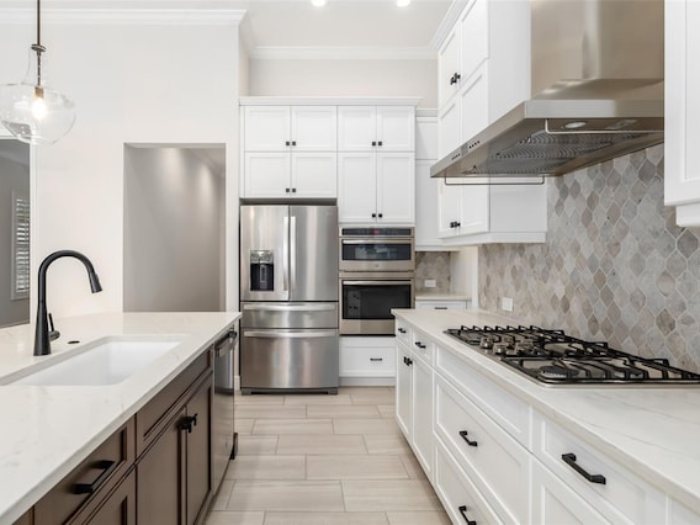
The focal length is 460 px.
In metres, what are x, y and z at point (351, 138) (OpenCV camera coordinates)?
(0.02, -1.16, 4.34)

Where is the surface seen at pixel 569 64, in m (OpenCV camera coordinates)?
(0.87, -0.78, 1.83)

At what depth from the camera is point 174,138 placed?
166 inches

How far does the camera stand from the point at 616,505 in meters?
0.94

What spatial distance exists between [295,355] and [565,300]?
2.55 metres

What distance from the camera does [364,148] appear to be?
4336 mm

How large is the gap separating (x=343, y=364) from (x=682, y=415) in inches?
135

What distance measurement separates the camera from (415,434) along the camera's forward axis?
2.64 m

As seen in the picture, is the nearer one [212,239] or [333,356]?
[333,356]

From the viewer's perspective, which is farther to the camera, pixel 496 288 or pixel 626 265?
pixel 496 288

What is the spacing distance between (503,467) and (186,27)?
437 cm

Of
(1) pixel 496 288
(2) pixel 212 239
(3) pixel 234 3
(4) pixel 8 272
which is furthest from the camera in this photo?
(2) pixel 212 239

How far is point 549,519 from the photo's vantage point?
1200mm

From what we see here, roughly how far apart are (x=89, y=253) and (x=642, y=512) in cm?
443

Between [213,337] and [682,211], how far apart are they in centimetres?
178

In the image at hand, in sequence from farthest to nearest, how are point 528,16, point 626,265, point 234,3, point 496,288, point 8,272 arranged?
point 8,272
point 234,3
point 496,288
point 528,16
point 626,265

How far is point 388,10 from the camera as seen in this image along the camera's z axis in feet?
13.4

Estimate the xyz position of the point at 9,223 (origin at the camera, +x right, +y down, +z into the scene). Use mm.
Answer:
(-4444, -506, 6004)

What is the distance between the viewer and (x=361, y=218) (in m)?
4.34

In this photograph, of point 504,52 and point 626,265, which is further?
point 504,52

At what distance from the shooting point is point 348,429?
3.33 meters

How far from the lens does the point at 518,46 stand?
2293mm

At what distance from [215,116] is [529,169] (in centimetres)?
304
